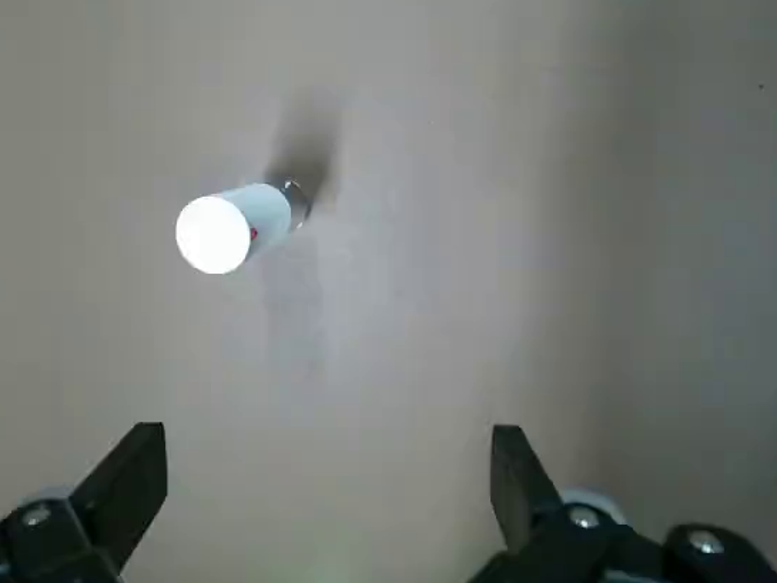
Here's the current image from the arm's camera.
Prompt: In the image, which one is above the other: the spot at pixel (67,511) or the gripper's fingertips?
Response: The gripper's fingertips.

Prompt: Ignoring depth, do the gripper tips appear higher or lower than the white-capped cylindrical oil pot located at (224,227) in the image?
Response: Lower.

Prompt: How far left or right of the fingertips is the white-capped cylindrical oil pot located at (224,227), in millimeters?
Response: 99 mm left.

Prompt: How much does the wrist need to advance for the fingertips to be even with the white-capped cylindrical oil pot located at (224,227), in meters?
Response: 0.264 m.

